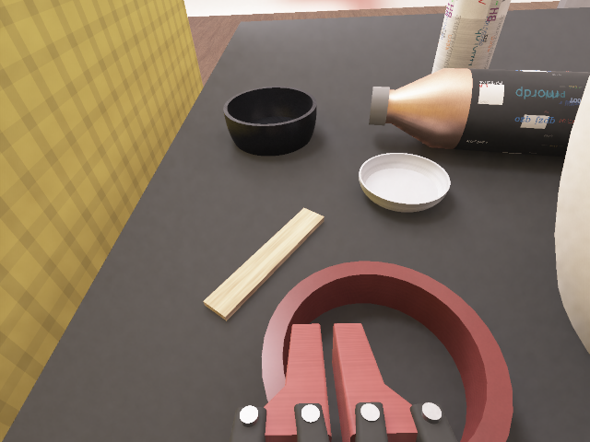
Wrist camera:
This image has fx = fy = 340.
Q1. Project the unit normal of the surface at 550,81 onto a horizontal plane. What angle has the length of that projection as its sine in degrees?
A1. 19 deg

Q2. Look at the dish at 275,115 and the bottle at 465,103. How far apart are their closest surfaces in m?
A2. 0.045 m

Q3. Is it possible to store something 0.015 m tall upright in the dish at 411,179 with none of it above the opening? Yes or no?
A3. No

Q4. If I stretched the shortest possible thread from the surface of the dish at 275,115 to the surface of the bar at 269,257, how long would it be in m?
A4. 0.073 m

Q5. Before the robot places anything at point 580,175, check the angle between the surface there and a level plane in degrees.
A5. 79 deg

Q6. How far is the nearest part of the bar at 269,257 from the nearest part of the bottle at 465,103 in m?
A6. 0.101 m

